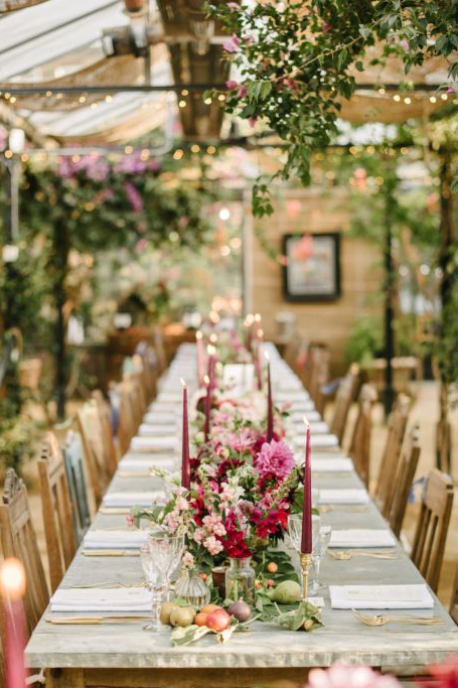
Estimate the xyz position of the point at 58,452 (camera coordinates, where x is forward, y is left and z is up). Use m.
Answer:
(3.82, 0.67, -0.43)

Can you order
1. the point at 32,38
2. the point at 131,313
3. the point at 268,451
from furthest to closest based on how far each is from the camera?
1. the point at 131,313
2. the point at 32,38
3. the point at 268,451

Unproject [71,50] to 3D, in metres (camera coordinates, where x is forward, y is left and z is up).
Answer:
(5.98, 0.95, 1.78)

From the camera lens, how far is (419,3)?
309 centimetres

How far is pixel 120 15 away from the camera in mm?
5883

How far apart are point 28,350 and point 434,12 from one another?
10.4 meters

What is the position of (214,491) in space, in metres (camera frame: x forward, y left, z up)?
(2.51, 0.04, -0.38)

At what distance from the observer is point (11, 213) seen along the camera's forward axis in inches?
295

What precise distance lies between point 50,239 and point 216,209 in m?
1.97

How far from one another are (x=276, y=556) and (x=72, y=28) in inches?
153

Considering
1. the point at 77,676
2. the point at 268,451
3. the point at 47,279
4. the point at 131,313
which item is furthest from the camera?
the point at 131,313

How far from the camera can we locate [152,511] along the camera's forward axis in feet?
8.37

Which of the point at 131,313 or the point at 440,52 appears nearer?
the point at 440,52

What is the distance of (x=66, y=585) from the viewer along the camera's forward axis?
266 centimetres

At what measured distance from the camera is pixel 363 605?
2.45m

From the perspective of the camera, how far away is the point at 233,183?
40.0 ft

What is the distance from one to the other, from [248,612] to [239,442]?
73cm

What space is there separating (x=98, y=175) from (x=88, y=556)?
819 centimetres

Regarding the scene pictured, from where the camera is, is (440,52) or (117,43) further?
(117,43)

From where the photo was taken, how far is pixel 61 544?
11.5ft

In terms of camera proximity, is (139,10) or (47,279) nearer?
(139,10)

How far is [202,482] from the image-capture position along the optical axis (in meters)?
2.56

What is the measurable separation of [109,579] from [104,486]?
209 cm
